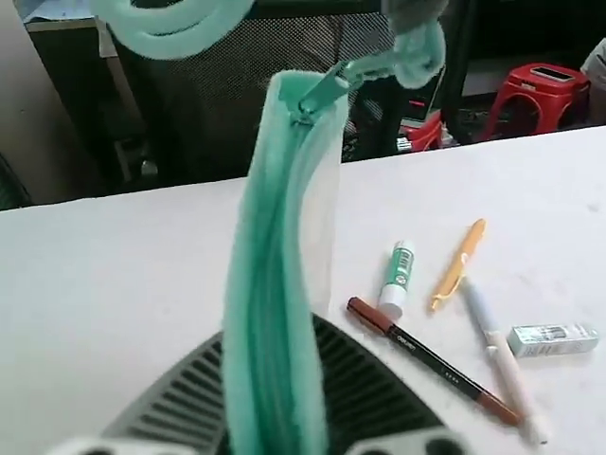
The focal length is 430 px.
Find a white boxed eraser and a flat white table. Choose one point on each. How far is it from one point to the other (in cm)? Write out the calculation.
White boxed eraser: pixel (553, 339), depth ≈ 30.7 cm
Flat white table: pixel (104, 284), depth ≈ 37.1 cm
Offset across the image ≈ 35.2 cm
Depth offset = 37.1 - 30.7 = 6.4 cm
Total distance = √(offset across the image² + depth offset²) = √(35.2² + 6.4²) = 35.8 cm
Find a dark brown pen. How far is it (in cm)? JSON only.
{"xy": [431, 358], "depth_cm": 30.2}
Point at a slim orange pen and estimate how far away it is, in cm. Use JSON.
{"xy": [456, 263], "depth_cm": 37.9}
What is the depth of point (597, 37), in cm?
206.5
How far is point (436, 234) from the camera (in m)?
0.42
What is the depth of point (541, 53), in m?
2.09
